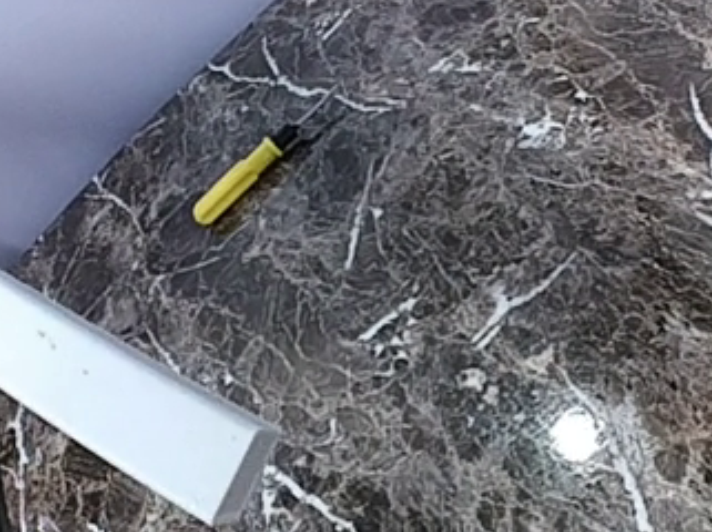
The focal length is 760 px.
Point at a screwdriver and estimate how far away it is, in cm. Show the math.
Pixel: (240, 178)
Edges: (195, 216), (303, 127)
Size in pixels = sqrt((303 - 195)**2 + (216 - 127)**2) = 140 px
Actual size ~ 10.4 cm
Distance from the camera = focal length * actual size / size in pixels = 760 * 10.4 / 140 = 56.5 cm
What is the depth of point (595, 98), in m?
0.428
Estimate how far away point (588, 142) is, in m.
0.413
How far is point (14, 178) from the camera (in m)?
0.723
